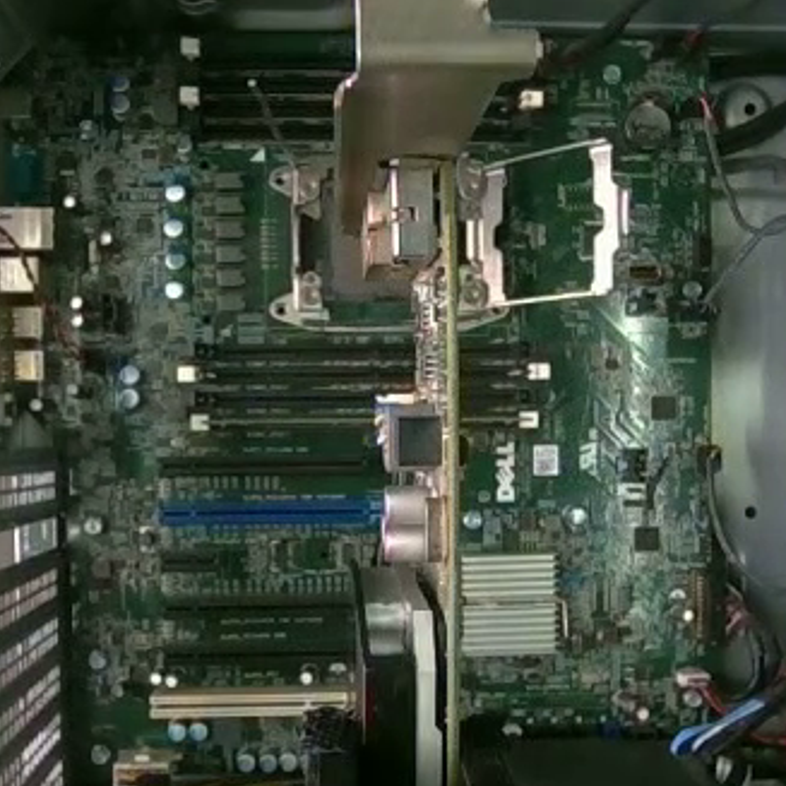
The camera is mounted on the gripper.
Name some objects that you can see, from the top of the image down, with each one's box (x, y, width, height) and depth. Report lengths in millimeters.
silver metal heatsink: [462, 553, 96, 106]; 415 mm
black cable: [714, 611, 70, 93]; 422 mm

